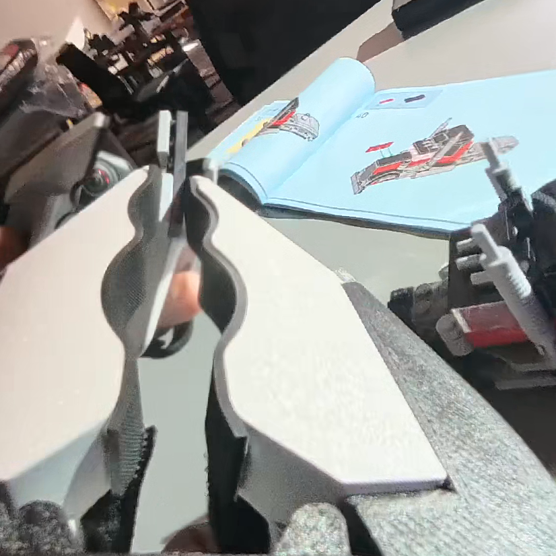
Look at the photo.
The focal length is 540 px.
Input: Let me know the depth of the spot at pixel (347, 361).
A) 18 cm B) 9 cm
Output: B
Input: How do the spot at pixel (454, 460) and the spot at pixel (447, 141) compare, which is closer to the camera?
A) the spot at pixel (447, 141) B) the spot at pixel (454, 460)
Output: B
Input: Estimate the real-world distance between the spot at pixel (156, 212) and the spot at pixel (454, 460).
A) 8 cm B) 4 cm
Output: A
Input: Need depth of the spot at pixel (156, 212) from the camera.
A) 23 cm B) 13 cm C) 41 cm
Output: B
